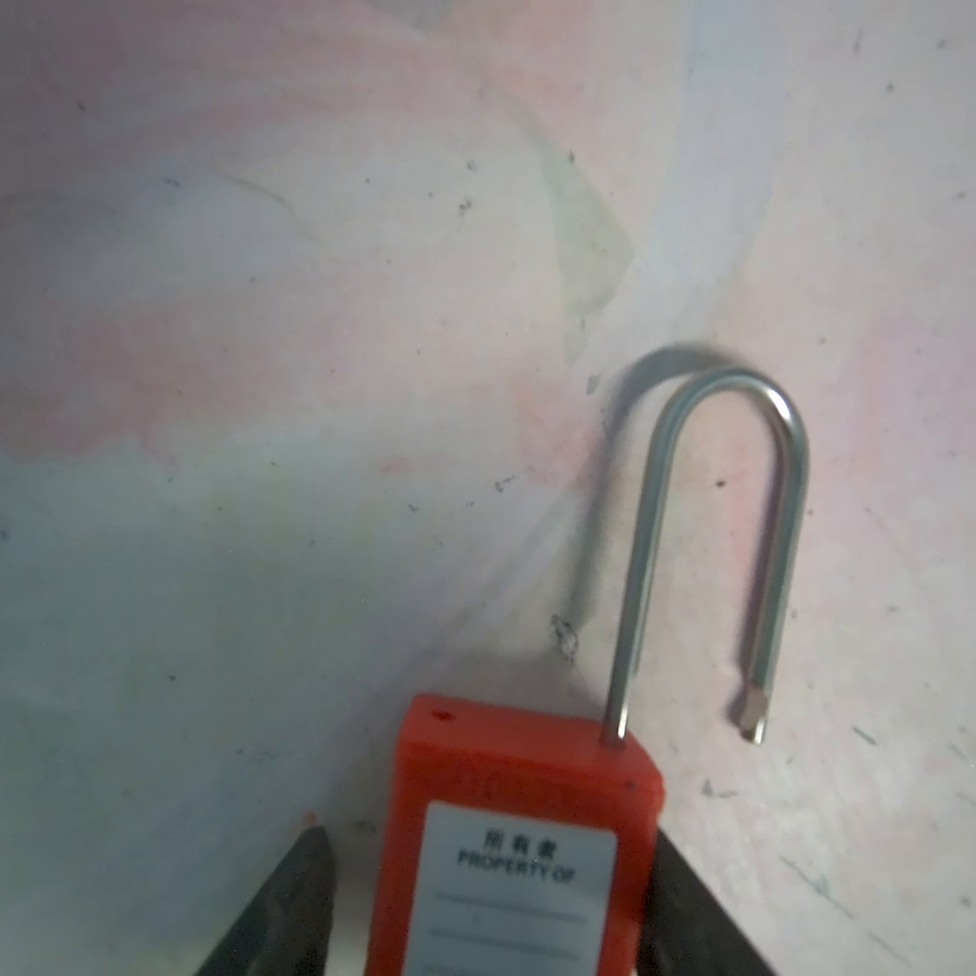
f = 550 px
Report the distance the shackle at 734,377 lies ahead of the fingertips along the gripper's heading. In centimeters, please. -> 3.3
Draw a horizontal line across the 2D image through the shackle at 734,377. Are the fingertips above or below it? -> below
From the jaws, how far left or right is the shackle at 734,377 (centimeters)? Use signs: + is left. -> -4.5
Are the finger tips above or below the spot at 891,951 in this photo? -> above
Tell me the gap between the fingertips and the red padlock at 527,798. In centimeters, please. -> 2.4
